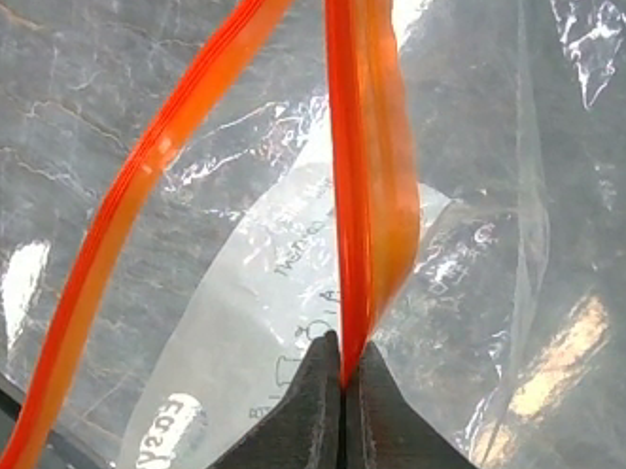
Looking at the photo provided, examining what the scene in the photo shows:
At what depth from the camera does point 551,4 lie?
0.843 ft

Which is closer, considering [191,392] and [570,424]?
[570,424]

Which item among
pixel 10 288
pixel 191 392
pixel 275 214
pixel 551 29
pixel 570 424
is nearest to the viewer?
pixel 551 29

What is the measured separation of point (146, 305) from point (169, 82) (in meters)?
0.108

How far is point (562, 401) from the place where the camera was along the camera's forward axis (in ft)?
0.950

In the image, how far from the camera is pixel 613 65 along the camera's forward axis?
0.831 ft

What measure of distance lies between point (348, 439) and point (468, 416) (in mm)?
224

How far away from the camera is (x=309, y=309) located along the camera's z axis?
1.070 feet

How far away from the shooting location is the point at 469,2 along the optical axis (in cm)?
26.8

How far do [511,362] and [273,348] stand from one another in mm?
108

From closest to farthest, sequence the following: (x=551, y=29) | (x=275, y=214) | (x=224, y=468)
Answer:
(x=224, y=468)
(x=551, y=29)
(x=275, y=214)

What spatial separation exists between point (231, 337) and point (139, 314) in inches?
2.01

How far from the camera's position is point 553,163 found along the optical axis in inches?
10.61

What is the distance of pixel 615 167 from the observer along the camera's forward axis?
10.27 inches

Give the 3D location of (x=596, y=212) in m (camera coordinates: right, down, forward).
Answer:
(0.105, -0.008, 0.267)

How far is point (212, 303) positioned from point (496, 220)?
0.138 m

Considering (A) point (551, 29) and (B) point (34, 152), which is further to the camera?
(B) point (34, 152)

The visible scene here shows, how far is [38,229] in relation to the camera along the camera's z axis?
0.377 m

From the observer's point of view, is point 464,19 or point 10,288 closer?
point 464,19

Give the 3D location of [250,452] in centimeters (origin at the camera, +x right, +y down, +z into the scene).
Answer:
(-0.7, 2.7, 9.0)

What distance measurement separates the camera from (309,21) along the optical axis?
29.4 centimetres

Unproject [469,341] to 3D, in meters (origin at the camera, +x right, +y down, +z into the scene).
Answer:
(0.065, 0.044, 0.300)

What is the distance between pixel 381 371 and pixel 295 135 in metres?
0.197
